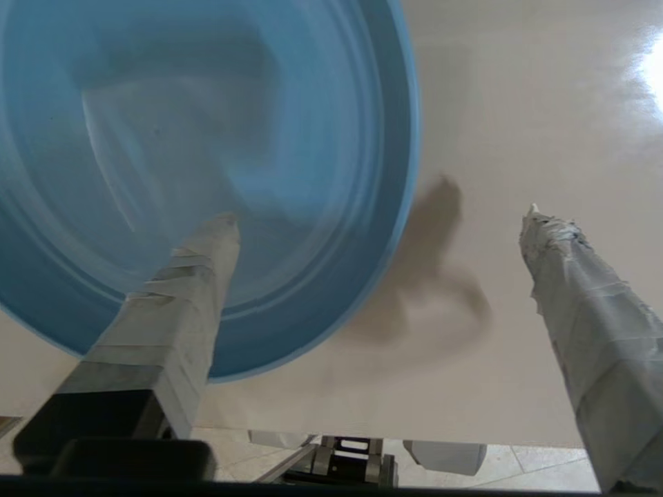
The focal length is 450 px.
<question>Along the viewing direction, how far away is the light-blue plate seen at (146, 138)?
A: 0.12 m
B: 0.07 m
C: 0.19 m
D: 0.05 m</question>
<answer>C: 0.19 m</answer>
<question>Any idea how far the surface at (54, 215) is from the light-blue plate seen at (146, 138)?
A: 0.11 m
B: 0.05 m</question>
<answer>B: 0.05 m</answer>
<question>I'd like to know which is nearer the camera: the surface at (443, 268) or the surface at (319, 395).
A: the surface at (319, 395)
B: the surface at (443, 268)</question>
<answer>B: the surface at (443, 268)</answer>
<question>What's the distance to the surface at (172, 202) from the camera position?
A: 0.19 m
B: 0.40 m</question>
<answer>A: 0.19 m</answer>
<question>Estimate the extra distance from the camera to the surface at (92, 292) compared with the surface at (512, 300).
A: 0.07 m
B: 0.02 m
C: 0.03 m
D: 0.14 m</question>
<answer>C: 0.03 m</answer>
